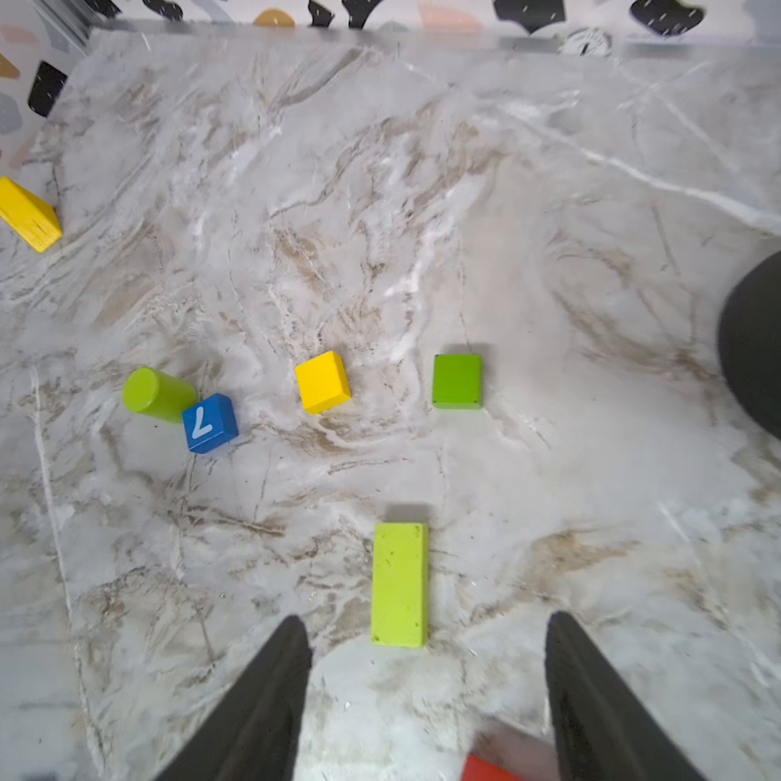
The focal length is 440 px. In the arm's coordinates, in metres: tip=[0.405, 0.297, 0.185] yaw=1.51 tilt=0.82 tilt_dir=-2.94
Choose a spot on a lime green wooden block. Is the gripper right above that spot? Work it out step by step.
Lime green wooden block: at (400, 548)
Spot straight below the gripper: (500, 577)
Offset right in the image ≈ -0.055 m
Offset up in the image ≈ 0.015 m
Image right, in the arm's axes = (cos(yaw), sin(yaw)) = (cos(1.51), sin(1.51)) = (0.061, 0.998)
Image up, in the arm's axes = (-sin(yaw), cos(yaw)) = (-0.998, 0.061)
Move = offset right × image right + offset up × image up = -0.055 × (0.061, 0.998) + 0.015 × (-0.998, 0.061) = (-0.018, -0.054) m
Goal = tip + move = (0.405, 0.297) + (-0.018, -0.054) = (0.387, 0.243) m
Distance to move = √((-0.018)² + (-0.054)²) = 0.057 m
Lined up (within 0.02 m)? 0.057 ≥ 0.02, so no
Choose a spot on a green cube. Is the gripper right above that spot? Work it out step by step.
Green cube: at (457, 369)
Spot straight below the gripper: (500, 577)
Offset right in the image ≈ -0.019 m
Offset up in the image ≈ 0.111 m
Image right, in the arm's axes = (cos(yaw), sin(yaw)) = (cos(1.51), sin(1.51)) = (0.061, 0.998)
Image up, in the arm's axes = (-sin(yaw), cos(yaw)) = (-0.998, 0.061)
Move = offset right × image right + offset up × image up = -0.019 × (0.061, 0.998) + 0.111 × (-0.998, 0.061) = (-0.112, -0.012) m
Goal = tip + move = (0.405, 0.297) + (-0.112, -0.012) = (0.293, 0.285) m
Distance to move = √((-0.112)² + (-0.012)²) = 0.113 m
Lined up (within 0.02 m)? 0.113 ≥ 0.02, so no
